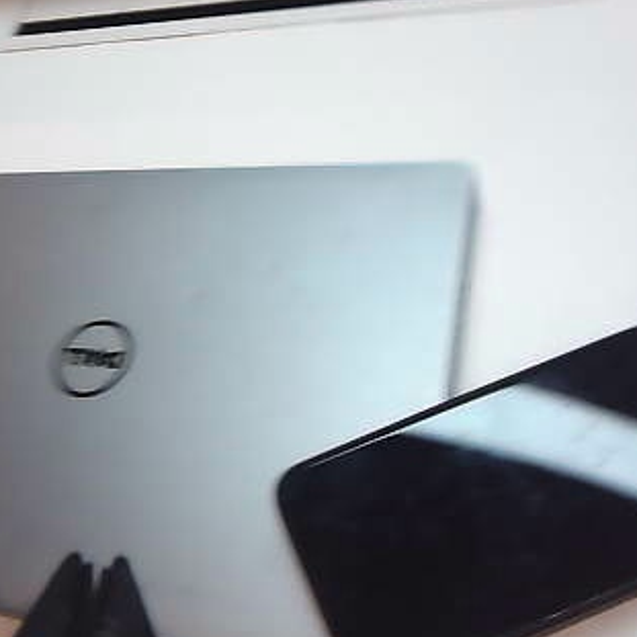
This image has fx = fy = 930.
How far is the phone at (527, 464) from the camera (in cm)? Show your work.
Physical span: about 8.3 cm
Opposite edges: (494, 384), (590, 614)
Span in the image = sqrt((590 - 494)^2 + (614 - 384)^2) = 249 px
Distance = focal length * physical span / span in the image = 930 * 8.3 / 249 = 31.0 cm
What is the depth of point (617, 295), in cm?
37.7
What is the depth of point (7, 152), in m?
0.584
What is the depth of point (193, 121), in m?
0.536
